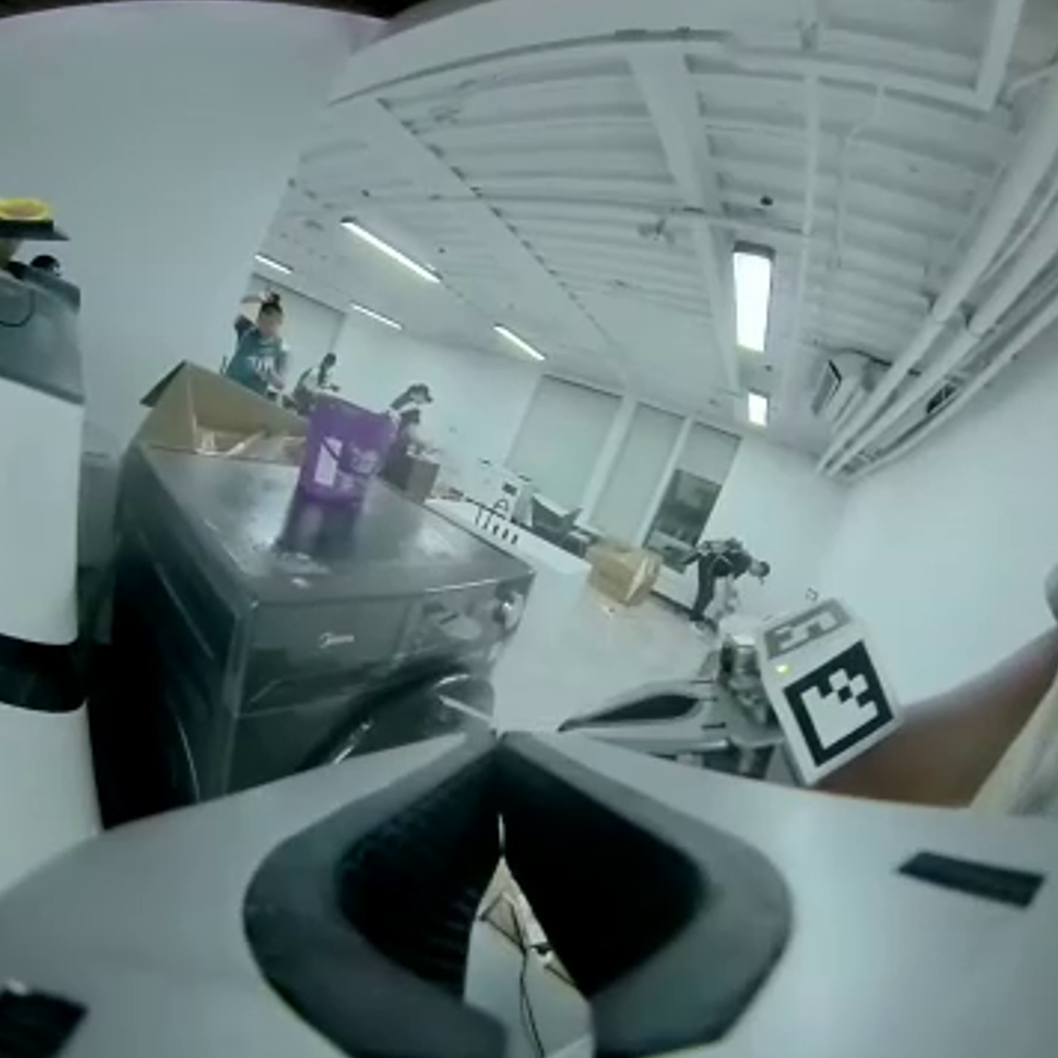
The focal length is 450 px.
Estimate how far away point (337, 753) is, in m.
0.52
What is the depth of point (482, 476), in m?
5.07
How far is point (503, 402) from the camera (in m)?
5.02
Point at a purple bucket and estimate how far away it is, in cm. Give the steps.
Pixel: (349, 441)
Edge pixels: (307, 441), (379, 467)
Apparent size = sqrt((379 - 307)**2 + (467 - 441)**2) = 77 px
Physical size ~ 14.2 cm
Distance = focal length * physical size / apparent size = 450 * 14.2 / 77 = 83.0 cm
